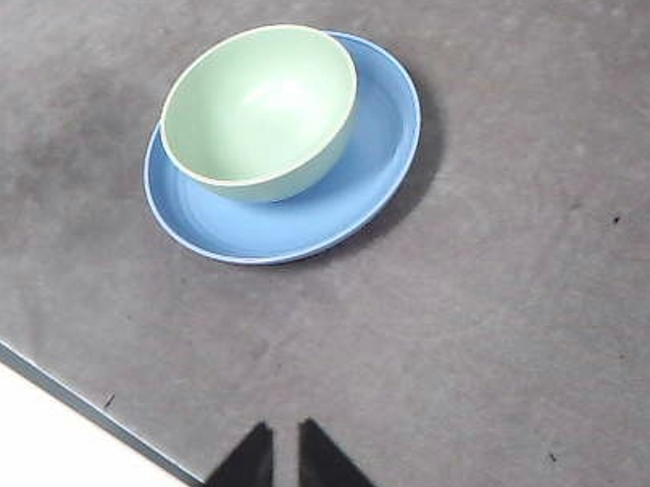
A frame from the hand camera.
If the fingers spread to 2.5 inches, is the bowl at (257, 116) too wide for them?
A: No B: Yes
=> B: Yes
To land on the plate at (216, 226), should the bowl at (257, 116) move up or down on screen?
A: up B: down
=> B: down
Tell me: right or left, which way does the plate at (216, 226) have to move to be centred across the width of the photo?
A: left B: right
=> B: right
